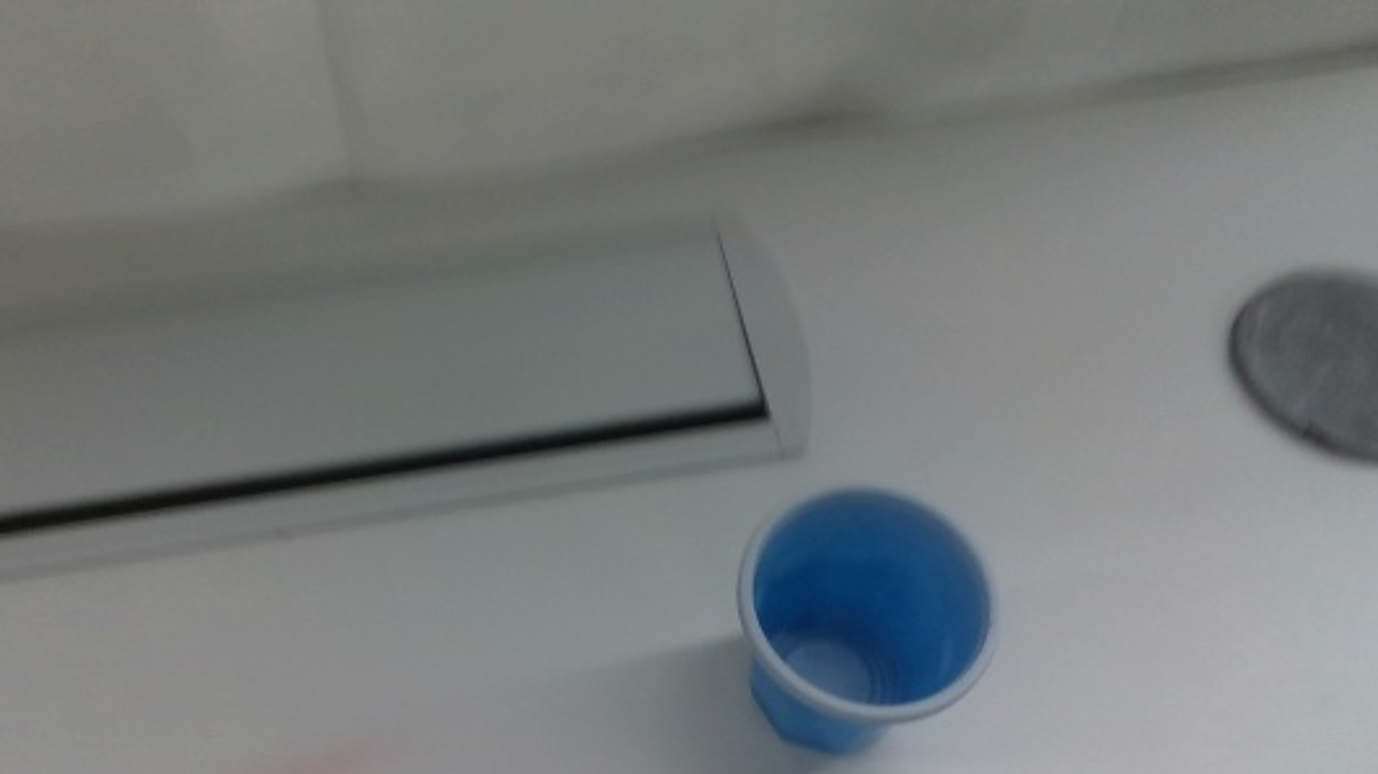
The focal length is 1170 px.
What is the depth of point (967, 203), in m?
0.49
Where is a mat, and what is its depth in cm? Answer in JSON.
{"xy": [1330, 366], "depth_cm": 43.6}
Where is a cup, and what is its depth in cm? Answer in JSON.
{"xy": [866, 622], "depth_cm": 38.7}
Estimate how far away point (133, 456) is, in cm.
44.8
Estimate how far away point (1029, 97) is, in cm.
51.6
